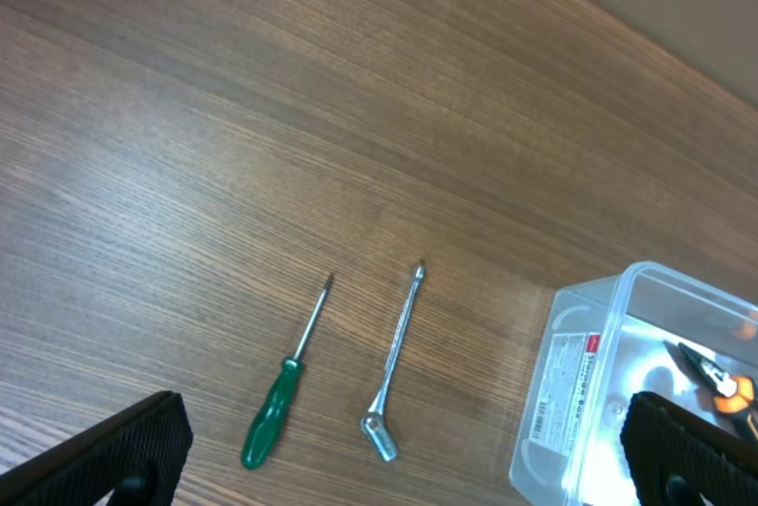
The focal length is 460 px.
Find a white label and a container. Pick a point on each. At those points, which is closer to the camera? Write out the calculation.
White label: pixel (574, 347), depth ≈ 31.8 cm
Container: pixel (569, 472), depth ≈ 26.9 cm
Compare the depths: 26.9 < 31.8
Answer: container
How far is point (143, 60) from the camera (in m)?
0.331
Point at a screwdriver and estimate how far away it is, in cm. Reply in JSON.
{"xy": [264, 429], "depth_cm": 30.5}
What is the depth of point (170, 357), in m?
0.306
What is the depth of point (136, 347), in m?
0.302
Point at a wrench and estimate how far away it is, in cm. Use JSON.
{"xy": [372, 421], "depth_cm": 32.7}
